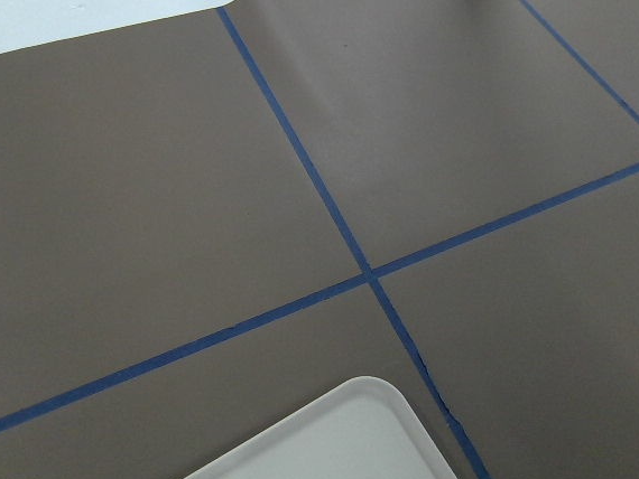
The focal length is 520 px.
1. Find the distance between the spot at pixel (633, 204) and the camera.
~557 millimetres
2. Can you tell how far the spot at pixel (126, 462) is from the camera?
~385 millimetres
3. need distance the spot at pixel (522, 73) to the spot at pixel (179, 343)
~510 millimetres
4. What distance separates the spot at pixel (269, 91) from the camera?
~582 millimetres
5. How far is the spot at pixel (70, 452) from where the picture was taken?
~384 millimetres
6. The spot at pixel (522, 73) is it farther from camera than the spot at pixel (179, 343)?
yes
7. depth of the spot at pixel (61, 35)
~731 millimetres
8. distance the spot at pixel (269, 91) and the spot at pixel (70, 452)
~401 millimetres
